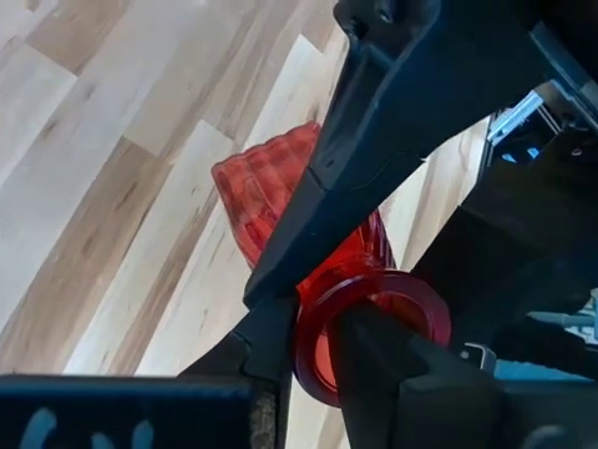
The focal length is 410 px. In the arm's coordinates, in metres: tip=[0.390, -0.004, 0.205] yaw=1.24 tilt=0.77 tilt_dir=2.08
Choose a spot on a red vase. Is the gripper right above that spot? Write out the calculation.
Red vase: pixel (332, 284)
Where the gripper would land: (315, 298)
Gap right in the image ~ -0.007 m (as if seen from straight overhead; perspective puts the point's pixel right of the landing spot)
Gap up in the image ~ 0.003 m
Image right, in the arm's axes = (cos(yaw), sin(yaw)) = (cos(1.24), sin(1.24)) = (0.325, 0.946)
Image up, in the arm's axes = (-sin(yaw), cos(yaw)) = (-0.946, 0.325)
Move = gap right * image right + gap up * image up = -0.007 * (0.325, 0.946) + 0.003 * (-0.946, 0.325) = (-0.005, -0.006) m
Goal = tip + move = (0.390, -0.004) + (-0.005, -0.006) = (0.385, -0.010) m
Length of the move = sqrt((-0.005)**2 + (-0.006)**2) = 0.008 m
Lined up (within 0.02 m)? 0.008 < 0.02, so yes
